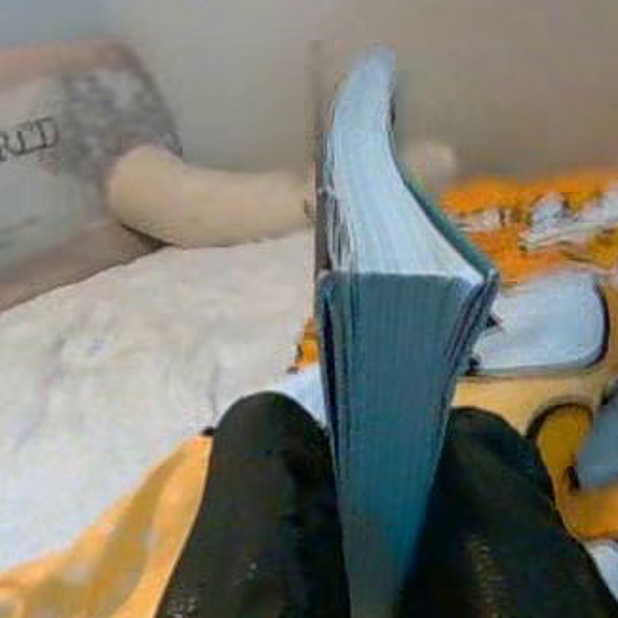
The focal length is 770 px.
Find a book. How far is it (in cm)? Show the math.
Position in the image: (407, 289)
Edges: (322, 353), (470, 353)
Apparent size = 470 - 322 = 148 px
Real size: about 1.3 cm
Depth = focal length * real size / apparent size = 770 * 1.3 / 148 = 6.8 cm
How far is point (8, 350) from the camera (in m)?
1.10
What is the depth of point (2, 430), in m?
0.76
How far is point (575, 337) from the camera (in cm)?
41.9
